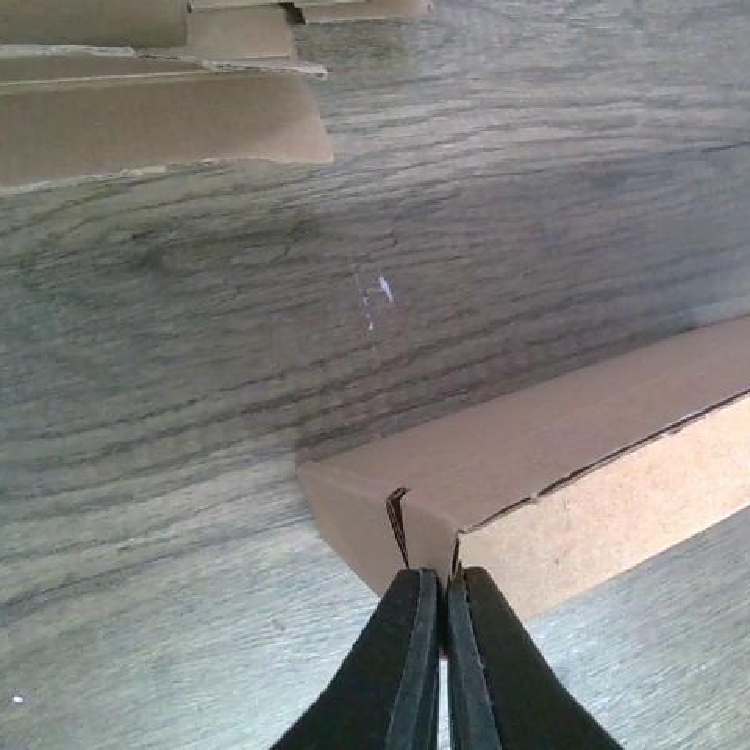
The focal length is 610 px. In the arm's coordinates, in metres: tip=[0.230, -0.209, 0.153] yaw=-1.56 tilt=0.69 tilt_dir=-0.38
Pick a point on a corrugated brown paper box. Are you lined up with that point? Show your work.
Corrugated brown paper box: at (566, 480)
Spot straight below the gripper: (328, 542)
Error right in the picture ≈ 0.026 m
Error up in the picture ≈ 0.019 m
Picture right, in the arm's axes = (cos(yaw), sin(yaw)) = (cos(-1.56), sin(-1.56)) = (0.011, -1.000)
Picture up, in the arm's axes = (-sin(yaw), cos(yaw)) = (1.000, 0.011)
Move = error right × picture right + error up × picture up = 0.026 × (0.011, -1.000) + 0.019 × (1.000, 0.011) = (0.019, -0.026) m
Target = tip + move = (0.230, -0.209) + (0.019, -0.026) = (0.249, -0.235) m
Length of the move = √(0.019² + (-0.026)²) = 0.032 m
Lined up (within 0.02 m)? 0.032 ≥ 0.02, so no
